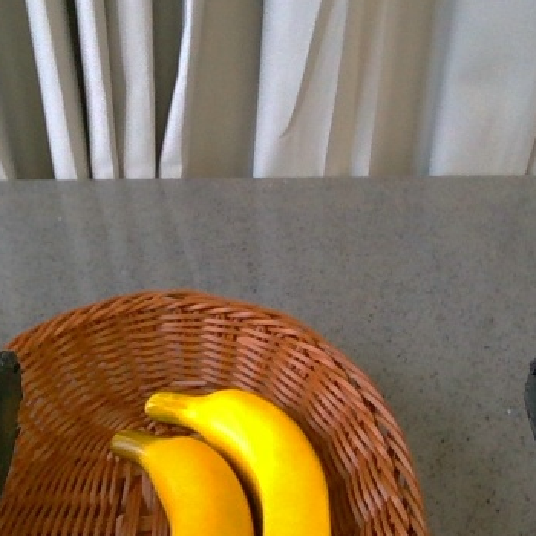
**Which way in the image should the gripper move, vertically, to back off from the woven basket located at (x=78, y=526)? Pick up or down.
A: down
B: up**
B

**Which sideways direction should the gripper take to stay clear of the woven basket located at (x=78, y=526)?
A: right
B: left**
A

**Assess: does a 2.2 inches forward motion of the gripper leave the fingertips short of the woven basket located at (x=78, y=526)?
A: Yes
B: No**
A

